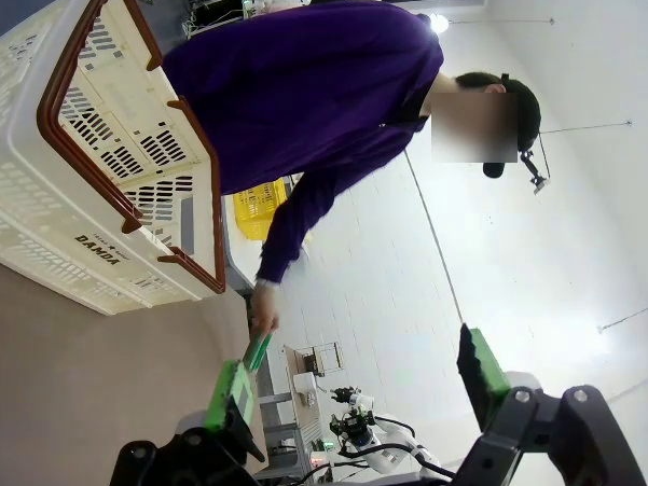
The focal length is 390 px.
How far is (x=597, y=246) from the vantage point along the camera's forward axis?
4.074 m

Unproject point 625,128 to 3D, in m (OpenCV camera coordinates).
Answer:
(3.689, -1.438, 3.637)

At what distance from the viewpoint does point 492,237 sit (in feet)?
14.623

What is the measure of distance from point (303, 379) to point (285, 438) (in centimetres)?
55.8

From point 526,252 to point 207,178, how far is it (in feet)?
14.885

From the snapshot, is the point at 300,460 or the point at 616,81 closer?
the point at 300,460

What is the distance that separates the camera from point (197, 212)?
593 mm

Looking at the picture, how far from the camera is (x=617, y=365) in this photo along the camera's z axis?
3.547 metres

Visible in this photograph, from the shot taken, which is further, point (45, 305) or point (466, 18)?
point (466, 18)

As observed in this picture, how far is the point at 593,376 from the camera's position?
11.830ft

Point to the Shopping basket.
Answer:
[101, 172]

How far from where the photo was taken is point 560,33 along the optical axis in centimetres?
426.1

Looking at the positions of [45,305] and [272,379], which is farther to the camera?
[272,379]

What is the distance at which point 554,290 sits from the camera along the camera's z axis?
4.061m

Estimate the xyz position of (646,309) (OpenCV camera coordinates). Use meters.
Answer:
(4.024, 0.801, 3.647)

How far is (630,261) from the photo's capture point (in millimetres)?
3879

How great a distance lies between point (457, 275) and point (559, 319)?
4.456 feet

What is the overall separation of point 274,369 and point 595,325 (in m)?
3.934
